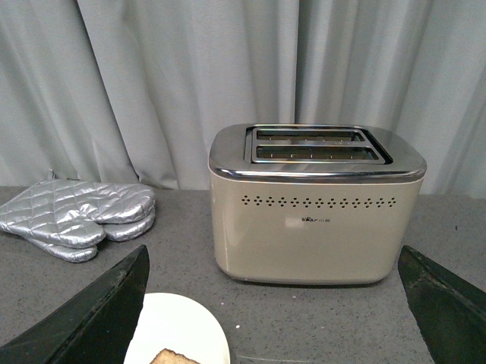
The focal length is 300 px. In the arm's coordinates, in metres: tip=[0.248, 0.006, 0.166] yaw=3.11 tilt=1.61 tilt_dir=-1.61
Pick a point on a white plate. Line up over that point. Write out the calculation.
White plate: at (175, 322)
Going straight down, the gripper lands: below the picture
Gap right in the picture ≈ -0.096 m
Gap up in the picture ≈ 0.162 m
Picture right, in the arm's axes = (cos(yaw), sin(yaw)) = (cos(3.11), sin(3.11)) = (-1.000, 0.032)
Picture up, in the arm's axes = (-sin(yaw), cos(yaw)) = (-0.032, -1.000)
Move = gap right * picture right + gap up * picture up = -0.096 * (-1.000, 0.032) + 0.162 * (-0.032, -1.000) = (0.091, -0.165) m
Target = tip + move = (0.248, 0.006) + (0.091, -0.165) = (0.339, -0.159) m
Distance to move = sqrt(0.091^2 + (-0.165)^2) = 0.188 m
Lined up already (within 0.02 m)? 0.188 >= 0.02, so no
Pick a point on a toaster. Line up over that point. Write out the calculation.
Toaster: at (313, 201)
Going straight down, the gripper lands: below the picture
Gap right in the picture ≈ 0.065 m
Gap up in the picture ≈ 0.203 m
Picture right, in the arm's axes = (cos(yaw), sin(yaw)) = (cos(3.11), sin(3.11)) = (-1.000, 0.032)
Picture up, in the arm's axes = (-sin(yaw), cos(yaw)) = (-0.032, -1.000)
Move = gap right * picture right + gap up * picture up = 0.065 * (-1.000, 0.032) + 0.203 * (-0.032, -1.000) = (-0.071, -0.201) m
Target = tip + move = (0.248, 0.006) + (-0.071, -0.201) = (0.177, -0.195) m
Distance to move = sqrt((-0.071)^2 + (-0.201)^2) = 0.213 m
Lined up already (within 0.02 m)? 0.213 >= 0.02, so no
